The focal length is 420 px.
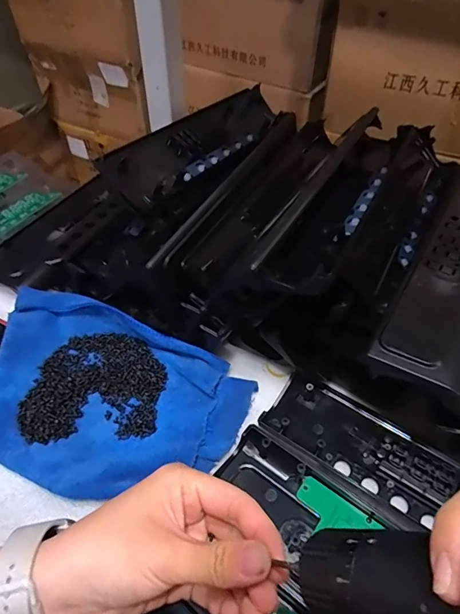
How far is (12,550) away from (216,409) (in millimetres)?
168

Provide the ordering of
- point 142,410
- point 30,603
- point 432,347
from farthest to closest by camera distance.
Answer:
1. point 142,410
2. point 432,347
3. point 30,603

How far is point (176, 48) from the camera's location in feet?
1.722

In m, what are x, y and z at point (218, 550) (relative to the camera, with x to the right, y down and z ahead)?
(-0.006, 0.119, 0.205)

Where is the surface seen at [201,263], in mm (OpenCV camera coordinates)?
(-23, -35, 340)

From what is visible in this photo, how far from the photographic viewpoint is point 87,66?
4.683ft

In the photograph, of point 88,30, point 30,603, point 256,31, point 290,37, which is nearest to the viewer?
point 30,603

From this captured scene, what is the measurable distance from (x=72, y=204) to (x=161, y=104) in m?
0.185

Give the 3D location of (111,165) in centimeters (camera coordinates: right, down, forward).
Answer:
(-10.2, -12.2, 36.0)

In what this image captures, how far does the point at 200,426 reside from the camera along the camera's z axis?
0.331 meters

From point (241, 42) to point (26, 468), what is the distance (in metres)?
1.244

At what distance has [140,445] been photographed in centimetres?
32.3

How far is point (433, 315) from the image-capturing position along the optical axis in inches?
11.30

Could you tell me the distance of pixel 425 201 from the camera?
1.363 feet

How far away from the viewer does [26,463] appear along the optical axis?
0.312 metres

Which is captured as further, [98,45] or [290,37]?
[98,45]

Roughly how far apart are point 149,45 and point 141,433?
0.459 metres

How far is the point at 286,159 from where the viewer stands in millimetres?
418

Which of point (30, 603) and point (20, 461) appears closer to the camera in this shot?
point (30, 603)

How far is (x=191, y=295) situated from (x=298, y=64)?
3.166 ft

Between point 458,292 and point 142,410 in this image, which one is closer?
point 458,292

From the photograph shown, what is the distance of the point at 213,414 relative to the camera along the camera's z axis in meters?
0.339

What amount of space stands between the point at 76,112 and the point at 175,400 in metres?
1.635
